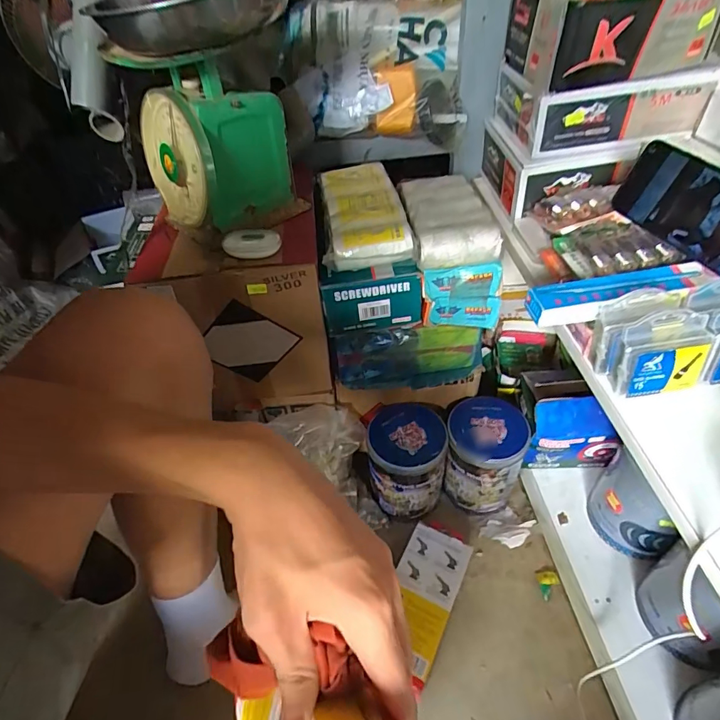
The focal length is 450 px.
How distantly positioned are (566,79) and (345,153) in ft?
1.151

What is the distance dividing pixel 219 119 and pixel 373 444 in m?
0.437

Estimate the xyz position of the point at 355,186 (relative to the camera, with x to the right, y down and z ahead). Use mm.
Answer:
(-6, -229, 594)

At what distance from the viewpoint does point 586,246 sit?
1.650 ft

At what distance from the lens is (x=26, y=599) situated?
0.993 ft

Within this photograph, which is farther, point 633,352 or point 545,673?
point 545,673

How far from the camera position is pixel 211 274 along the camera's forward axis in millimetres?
492

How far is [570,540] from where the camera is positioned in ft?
2.064

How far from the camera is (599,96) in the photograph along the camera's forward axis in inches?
21.04

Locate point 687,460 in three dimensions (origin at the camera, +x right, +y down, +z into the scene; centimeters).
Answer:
(27.8, 8.5, 38.2)

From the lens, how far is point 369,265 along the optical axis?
0.520 meters

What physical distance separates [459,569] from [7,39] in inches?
67.93

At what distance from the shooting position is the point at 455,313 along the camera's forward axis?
21.93 inches

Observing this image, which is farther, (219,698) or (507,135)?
(507,135)

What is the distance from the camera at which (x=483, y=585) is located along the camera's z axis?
651 millimetres

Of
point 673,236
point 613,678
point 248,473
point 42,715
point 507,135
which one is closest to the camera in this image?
point 248,473

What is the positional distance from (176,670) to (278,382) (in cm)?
37.1

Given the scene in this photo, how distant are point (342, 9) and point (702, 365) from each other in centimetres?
72.9

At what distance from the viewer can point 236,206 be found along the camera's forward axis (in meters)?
0.545

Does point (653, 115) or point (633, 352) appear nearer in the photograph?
point (633, 352)

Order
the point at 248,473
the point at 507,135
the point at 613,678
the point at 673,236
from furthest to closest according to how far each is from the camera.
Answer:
the point at 507,135, the point at 613,678, the point at 673,236, the point at 248,473

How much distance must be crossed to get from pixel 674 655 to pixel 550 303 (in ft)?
1.425

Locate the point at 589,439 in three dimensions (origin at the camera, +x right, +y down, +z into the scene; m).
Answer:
(0.316, 0.109, 0.620)
